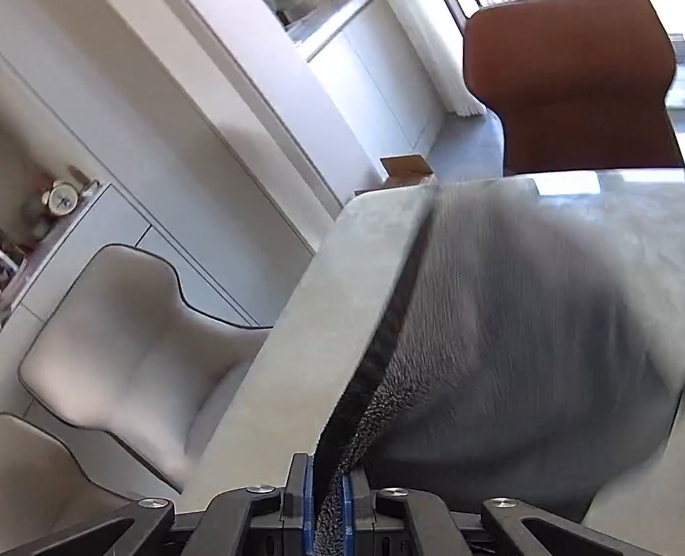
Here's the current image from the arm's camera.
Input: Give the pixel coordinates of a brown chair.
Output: (x=566, y=84)
